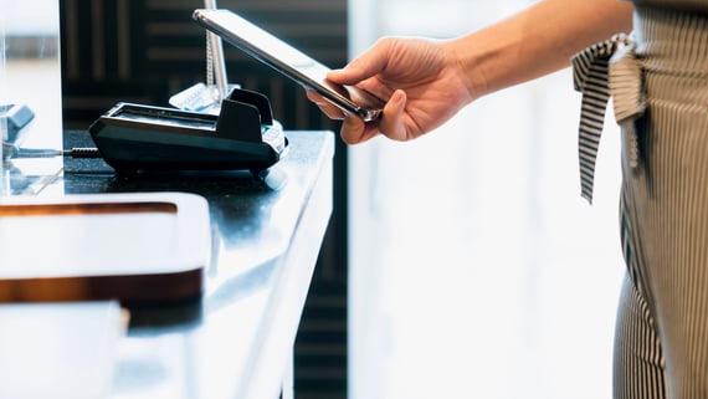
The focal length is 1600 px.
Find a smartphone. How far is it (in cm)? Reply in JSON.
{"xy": [288, 61], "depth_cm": 120.5}
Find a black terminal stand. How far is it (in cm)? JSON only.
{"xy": [191, 136], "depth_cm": 123.2}
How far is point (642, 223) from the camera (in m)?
1.074
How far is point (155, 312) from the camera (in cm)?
93.5
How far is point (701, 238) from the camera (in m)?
1.024
